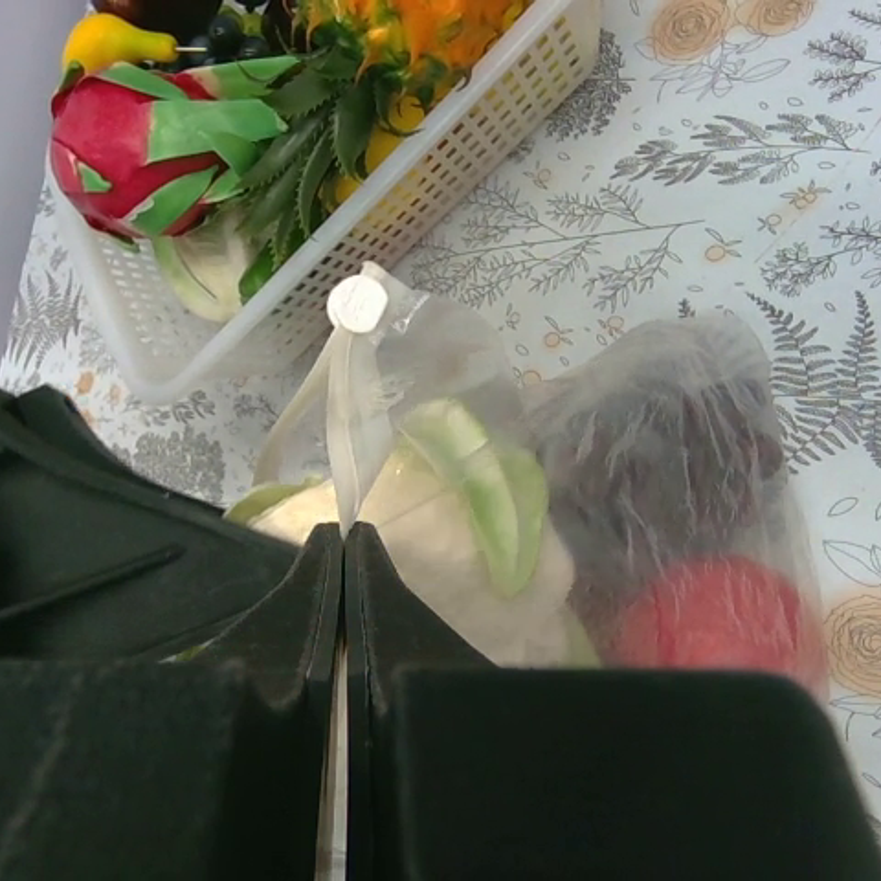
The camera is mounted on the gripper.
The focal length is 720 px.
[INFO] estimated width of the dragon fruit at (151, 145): 8.0 cm
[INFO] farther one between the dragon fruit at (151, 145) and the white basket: The white basket
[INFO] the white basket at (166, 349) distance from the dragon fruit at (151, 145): 12.9 cm
